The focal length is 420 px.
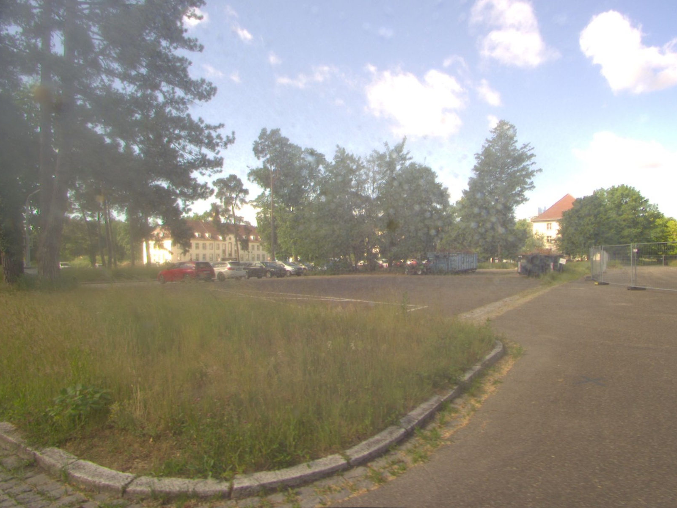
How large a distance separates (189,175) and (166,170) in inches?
174

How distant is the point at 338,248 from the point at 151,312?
3248cm

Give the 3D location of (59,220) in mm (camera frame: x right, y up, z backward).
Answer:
(-11922, 1372, -18430)

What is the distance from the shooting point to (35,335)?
516 centimetres

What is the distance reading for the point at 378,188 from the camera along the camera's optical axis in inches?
1268

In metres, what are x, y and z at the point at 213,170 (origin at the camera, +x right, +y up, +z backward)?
(-6.68, 4.27, -22.70)

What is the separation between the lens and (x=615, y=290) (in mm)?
18029

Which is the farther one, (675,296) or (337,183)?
(337,183)

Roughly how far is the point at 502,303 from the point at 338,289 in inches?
261

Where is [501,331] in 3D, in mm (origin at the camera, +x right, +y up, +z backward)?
(3450, -1577, -8615)

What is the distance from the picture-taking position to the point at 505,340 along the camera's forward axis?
7.75 metres

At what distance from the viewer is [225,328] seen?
649 cm

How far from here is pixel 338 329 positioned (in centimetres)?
588

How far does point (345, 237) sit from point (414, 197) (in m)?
6.35

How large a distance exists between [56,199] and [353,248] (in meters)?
21.9

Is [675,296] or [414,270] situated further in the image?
[414,270]

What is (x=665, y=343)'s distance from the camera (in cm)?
704

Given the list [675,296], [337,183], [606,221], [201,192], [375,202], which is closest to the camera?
[675,296]

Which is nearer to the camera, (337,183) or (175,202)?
(175,202)

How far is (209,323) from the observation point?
6.46 metres

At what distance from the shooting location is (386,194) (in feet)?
118

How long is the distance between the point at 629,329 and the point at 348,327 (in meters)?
6.30

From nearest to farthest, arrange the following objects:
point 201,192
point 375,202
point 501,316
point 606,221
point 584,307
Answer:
point 501,316 → point 584,307 → point 201,192 → point 375,202 → point 606,221
